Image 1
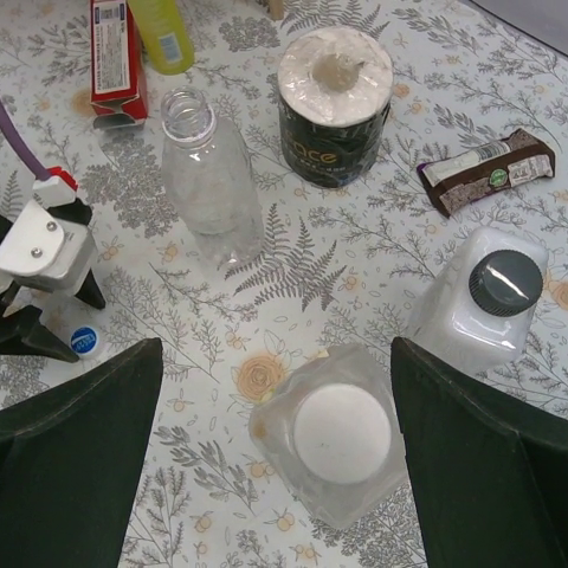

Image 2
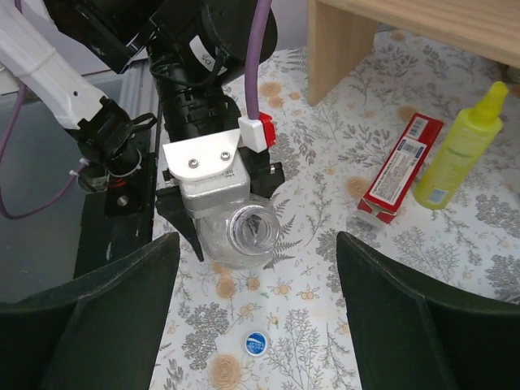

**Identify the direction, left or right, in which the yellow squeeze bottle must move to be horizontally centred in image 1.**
right

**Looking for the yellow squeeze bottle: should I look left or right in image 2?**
right

